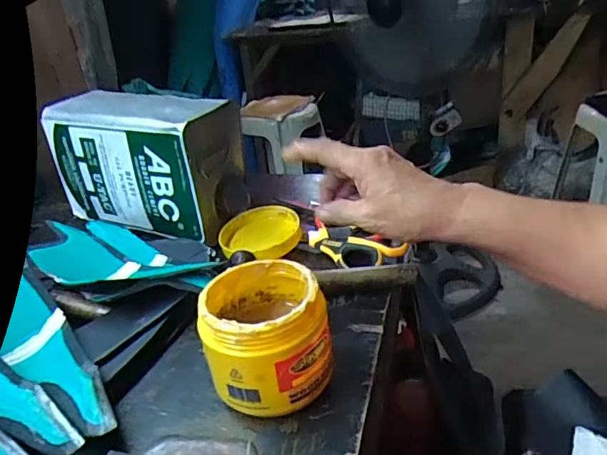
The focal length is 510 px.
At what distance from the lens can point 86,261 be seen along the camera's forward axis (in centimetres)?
55.3

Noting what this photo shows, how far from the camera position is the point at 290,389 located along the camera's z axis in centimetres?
36.3

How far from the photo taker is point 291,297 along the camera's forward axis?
1.411 ft

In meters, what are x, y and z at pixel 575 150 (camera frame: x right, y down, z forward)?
(0.889, -0.251, 1.662)

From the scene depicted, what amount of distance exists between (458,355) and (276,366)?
541mm

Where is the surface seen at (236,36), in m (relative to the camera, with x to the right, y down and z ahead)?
(-0.285, -0.814, 2.171)

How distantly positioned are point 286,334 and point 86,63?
214.4 cm

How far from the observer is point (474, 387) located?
0.800 meters

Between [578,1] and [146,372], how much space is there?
1.752 metres

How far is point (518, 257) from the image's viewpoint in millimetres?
366

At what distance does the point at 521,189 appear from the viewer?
1.865 metres

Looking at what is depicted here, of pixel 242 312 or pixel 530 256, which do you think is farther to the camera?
pixel 242 312

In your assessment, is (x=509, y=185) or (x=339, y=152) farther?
(x=509, y=185)

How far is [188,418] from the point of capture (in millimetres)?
389

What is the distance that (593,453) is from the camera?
1.624 feet

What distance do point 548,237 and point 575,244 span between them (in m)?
0.017

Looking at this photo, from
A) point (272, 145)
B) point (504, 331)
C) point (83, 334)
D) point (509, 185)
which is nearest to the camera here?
point (83, 334)

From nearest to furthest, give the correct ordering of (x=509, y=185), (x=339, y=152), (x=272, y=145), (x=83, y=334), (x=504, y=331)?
(x=339, y=152), (x=83, y=334), (x=504, y=331), (x=272, y=145), (x=509, y=185)

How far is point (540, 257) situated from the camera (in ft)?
1.169

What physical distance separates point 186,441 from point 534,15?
1.862 metres

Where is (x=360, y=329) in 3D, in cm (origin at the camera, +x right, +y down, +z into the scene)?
(5.1, 9.1, 45.2)

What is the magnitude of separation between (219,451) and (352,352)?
0.461 feet
